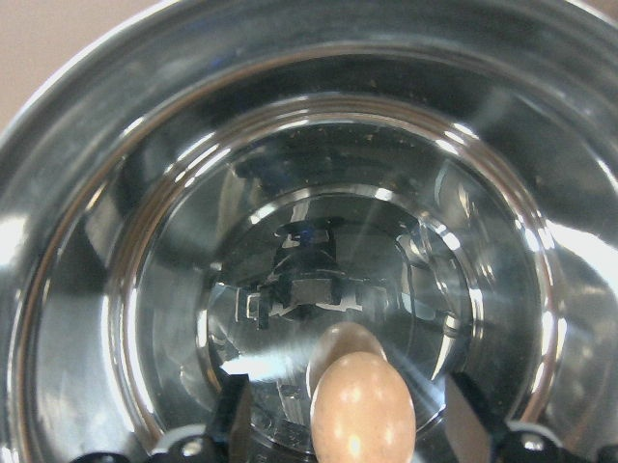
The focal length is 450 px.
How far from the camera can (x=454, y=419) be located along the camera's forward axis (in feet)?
0.47

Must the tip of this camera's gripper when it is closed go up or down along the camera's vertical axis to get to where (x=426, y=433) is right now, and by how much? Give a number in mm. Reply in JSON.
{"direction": "down", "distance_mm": 40}

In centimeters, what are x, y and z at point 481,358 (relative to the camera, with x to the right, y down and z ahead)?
(7.9, 6.0, 21.0)

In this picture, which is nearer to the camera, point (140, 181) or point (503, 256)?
point (140, 181)

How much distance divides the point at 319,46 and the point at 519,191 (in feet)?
0.34

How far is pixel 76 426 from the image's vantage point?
0.15m

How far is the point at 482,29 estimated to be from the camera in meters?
0.12

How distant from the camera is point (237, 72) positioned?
0.416 feet

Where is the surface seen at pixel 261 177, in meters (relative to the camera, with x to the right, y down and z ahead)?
(-0.023, -0.024, 0.200)

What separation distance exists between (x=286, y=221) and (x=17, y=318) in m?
0.12

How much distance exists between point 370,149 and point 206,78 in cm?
8.9

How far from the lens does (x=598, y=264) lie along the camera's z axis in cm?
16.5

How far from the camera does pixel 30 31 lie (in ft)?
0.75

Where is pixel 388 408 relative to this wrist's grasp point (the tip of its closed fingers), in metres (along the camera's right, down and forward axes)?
(0.018, 0.013, 0.019)

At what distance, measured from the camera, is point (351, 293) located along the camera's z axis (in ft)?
0.72

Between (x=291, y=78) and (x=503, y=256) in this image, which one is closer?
(x=291, y=78)

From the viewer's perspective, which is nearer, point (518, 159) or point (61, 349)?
point (61, 349)

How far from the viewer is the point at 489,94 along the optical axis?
0.14 metres

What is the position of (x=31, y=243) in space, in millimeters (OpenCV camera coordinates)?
(-77, 4, 122)

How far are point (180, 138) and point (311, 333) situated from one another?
0.11 meters

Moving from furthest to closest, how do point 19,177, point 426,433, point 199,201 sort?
point 426,433, point 199,201, point 19,177

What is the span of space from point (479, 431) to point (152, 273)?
0.451 ft

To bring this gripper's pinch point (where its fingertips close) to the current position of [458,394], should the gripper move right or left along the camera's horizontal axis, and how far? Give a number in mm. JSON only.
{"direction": "right", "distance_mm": 33}

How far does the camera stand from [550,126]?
143mm

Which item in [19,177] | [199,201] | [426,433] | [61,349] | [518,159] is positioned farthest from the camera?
[426,433]

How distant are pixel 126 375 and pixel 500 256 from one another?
16.6 cm

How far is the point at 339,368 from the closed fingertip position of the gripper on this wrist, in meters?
0.03
